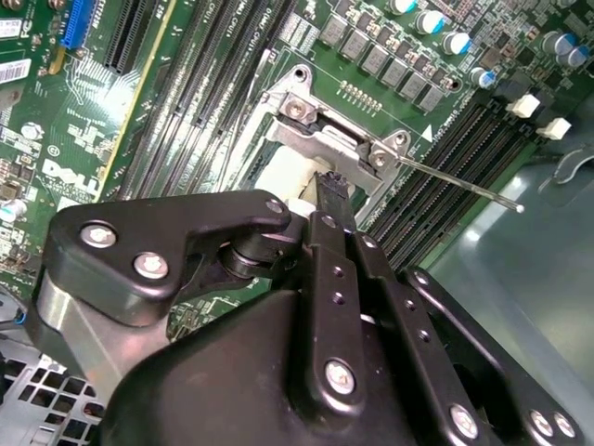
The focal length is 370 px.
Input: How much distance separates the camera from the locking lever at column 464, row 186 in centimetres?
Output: The depth is 13.0 centimeters.
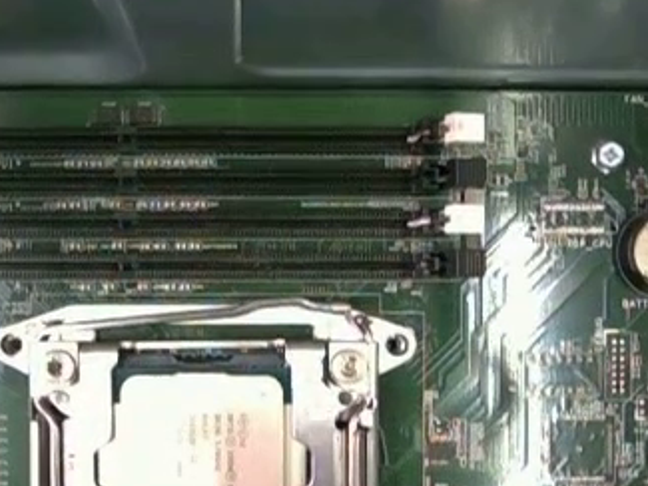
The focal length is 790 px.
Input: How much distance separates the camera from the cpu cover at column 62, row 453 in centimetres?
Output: The depth is 18.1 centimeters.
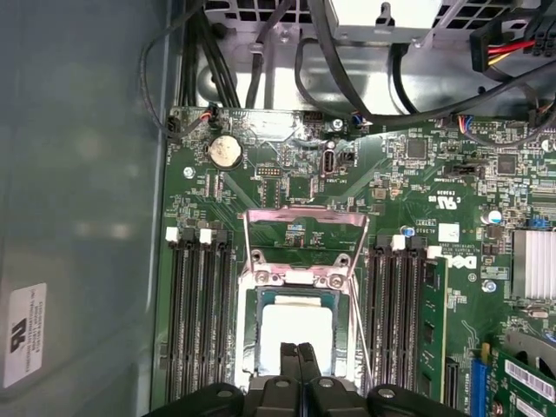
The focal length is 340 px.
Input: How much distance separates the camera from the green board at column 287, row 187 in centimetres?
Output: The depth is 22.2 centimeters.
